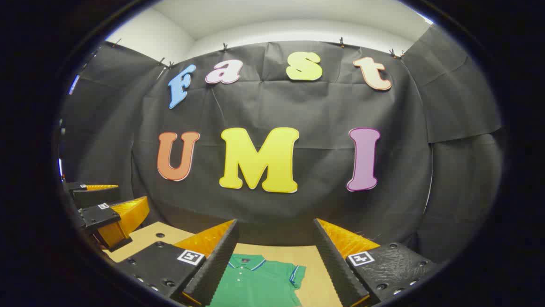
The distance separating the surface at (315, 123) and the surface at (272, 162) is roughly 11 inches.
The additional distance from the camera to the surface at (260, 60), beyond the surface at (272, 162), is 5 inches.
The real-world distance between the surface at (260, 60) and the surface at (369, 191) is approximately 39 inches.
The depth of the surface at (271, 92) is 28 inches.
The scene depth at the surface at (232, 155) is 26 inches.
Seen from the camera, the surface at (182, 115) lies at a depth of 29 inches.
